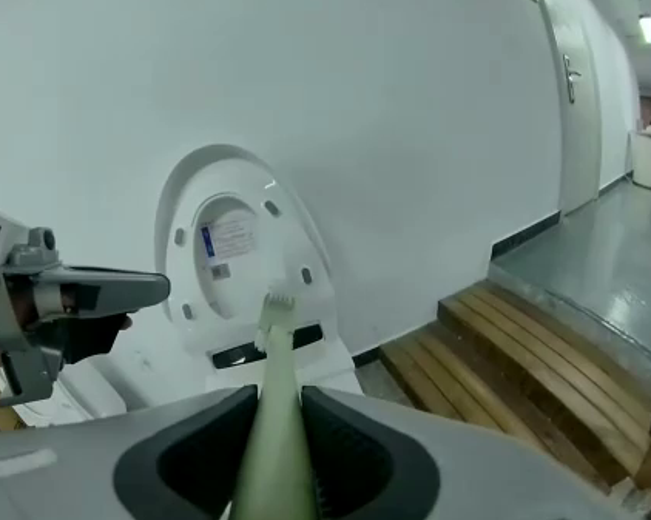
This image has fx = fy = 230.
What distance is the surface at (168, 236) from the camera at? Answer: Around 0.463 meters.
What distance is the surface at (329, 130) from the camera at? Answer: Around 0.632 meters.
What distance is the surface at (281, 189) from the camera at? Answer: Around 0.520 meters.
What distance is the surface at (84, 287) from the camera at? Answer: Around 0.120 meters.
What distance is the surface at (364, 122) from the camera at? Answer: Around 0.661 meters.
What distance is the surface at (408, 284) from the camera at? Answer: Around 0.953 meters.
